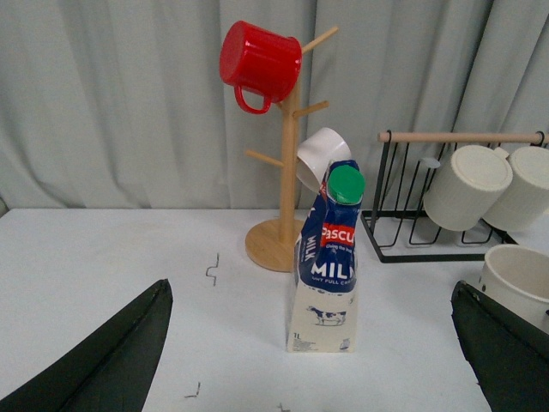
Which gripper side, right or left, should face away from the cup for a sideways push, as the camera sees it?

left

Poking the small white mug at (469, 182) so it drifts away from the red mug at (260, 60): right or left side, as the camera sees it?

left

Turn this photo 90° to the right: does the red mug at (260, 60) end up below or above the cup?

above

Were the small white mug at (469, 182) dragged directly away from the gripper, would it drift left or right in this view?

right

